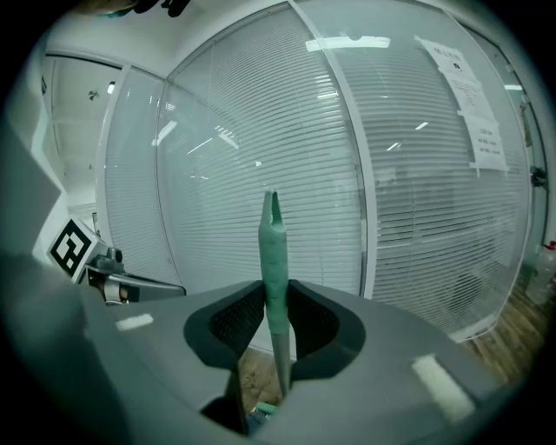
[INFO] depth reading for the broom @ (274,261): 99 mm
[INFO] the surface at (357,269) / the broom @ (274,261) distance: 492 mm
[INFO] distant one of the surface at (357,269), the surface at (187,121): The surface at (187,121)
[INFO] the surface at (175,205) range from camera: 746 mm
